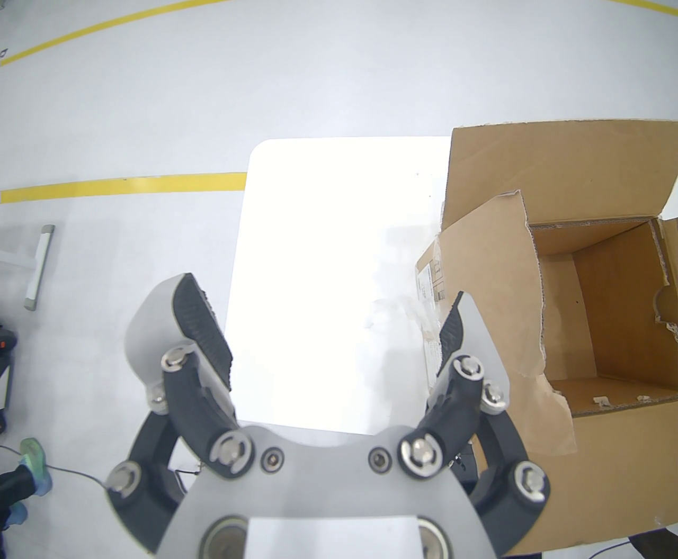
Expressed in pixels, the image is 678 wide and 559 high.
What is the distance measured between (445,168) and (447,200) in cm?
25.9

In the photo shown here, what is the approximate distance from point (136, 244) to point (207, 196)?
1.428 feet

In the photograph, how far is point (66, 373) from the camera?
1152mm

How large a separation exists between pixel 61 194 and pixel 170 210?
0.771 m

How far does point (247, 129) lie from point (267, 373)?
130.5cm

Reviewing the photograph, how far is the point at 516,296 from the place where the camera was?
0.216 metres

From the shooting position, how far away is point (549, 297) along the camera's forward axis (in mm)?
438

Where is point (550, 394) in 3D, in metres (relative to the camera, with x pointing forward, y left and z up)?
(0.194, -0.179, -0.091)

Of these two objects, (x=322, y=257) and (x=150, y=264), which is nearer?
(x=322, y=257)

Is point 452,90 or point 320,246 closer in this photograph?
point 320,246

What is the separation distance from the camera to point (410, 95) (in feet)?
4.053

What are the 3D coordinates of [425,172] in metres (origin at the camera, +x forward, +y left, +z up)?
(0.512, -0.197, 0.223)

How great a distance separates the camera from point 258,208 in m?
0.536

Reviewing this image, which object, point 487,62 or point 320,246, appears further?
point 487,62

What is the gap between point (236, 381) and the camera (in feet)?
1.556

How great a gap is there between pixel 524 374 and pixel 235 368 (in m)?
0.447

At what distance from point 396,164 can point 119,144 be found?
167.6cm

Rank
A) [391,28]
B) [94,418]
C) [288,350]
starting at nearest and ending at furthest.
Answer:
1. [288,350]
2. [94,418]
3. [391,28]

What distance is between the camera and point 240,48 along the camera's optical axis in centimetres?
141.1

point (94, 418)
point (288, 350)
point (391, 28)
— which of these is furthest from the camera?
point (391, 28)

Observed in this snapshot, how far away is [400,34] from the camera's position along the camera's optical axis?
1320 mm

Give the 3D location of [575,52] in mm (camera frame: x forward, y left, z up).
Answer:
(1206, -1367, 1273)

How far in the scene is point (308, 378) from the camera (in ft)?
1.521
